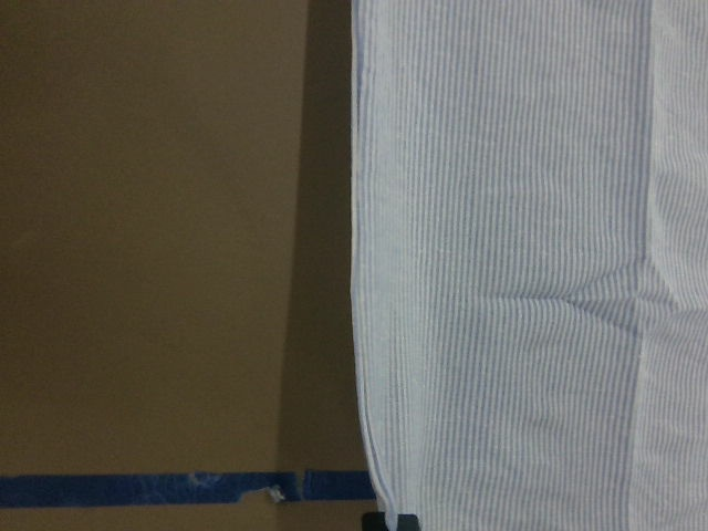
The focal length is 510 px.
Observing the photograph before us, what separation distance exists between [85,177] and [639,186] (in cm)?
20.7

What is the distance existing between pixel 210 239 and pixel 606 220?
0.154 meters

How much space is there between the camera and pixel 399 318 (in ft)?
0.600

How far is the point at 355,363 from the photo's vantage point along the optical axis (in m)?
0.171

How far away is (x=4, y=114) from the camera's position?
157mm

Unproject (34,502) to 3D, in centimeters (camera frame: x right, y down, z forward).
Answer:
(-9.9, 7.2, 15.8)

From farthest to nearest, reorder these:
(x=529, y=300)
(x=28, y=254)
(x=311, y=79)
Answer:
1. (x=529, y=300)
2. (x=311, y=79)
3. (x=28, y=254)

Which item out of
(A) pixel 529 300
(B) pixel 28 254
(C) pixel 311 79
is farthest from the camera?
(A) pixel 529 300

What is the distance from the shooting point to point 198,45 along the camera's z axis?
0.560ft

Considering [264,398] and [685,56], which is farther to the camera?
[685,56]

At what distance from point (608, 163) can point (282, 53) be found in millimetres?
135

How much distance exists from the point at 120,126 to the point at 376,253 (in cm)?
9.3

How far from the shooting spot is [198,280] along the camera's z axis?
170 millimetres

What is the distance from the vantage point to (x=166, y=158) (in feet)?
0.550

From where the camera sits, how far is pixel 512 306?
0.647 feet

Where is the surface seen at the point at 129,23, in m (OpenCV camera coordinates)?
(-0.072, -0.079, 0.166)

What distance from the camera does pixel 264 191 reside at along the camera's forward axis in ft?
0.574

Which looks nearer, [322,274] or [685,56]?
[322,274]

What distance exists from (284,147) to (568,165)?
0.112 m

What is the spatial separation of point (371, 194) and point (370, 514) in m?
0.104

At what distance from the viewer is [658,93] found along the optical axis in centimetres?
21.4

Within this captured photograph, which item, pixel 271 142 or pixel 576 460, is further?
pixel 576 460

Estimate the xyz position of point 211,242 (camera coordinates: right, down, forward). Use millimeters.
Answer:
(-47, -9, 171)
